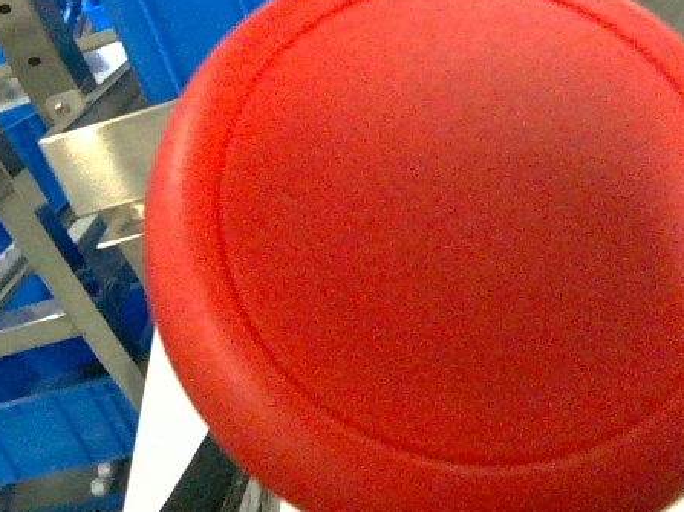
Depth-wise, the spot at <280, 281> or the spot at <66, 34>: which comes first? spot at <280, 281>
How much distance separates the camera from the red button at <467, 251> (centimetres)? 6
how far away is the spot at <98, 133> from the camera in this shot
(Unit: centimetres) 45
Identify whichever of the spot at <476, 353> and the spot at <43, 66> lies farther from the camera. spot at <43, 66>
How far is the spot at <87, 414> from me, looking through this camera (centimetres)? 102
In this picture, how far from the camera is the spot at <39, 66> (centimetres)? 56
